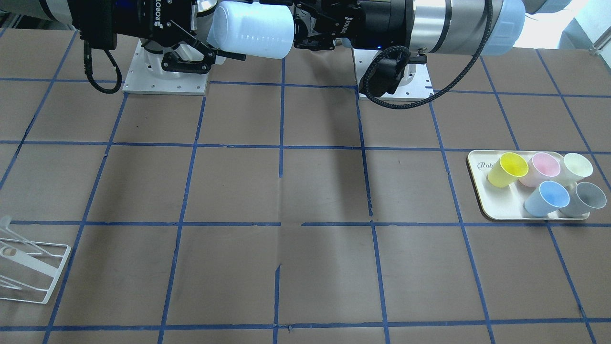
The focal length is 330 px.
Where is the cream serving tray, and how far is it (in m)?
(507, 202), 0.907 m
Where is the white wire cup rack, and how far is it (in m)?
(29, 271), 0.761 m
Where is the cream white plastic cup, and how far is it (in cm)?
(574, 167), 92.0 cm
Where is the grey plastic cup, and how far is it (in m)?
(584, 199), 0.866 m
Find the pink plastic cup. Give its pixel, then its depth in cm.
(542, 166), 91.9 cm
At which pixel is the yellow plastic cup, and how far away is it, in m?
(510, 166), 0.920 m
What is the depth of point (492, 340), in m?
0.74
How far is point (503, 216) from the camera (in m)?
0.89
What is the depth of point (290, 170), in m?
0.93
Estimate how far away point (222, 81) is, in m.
1.08
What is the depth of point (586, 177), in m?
0.92
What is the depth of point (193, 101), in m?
1.04
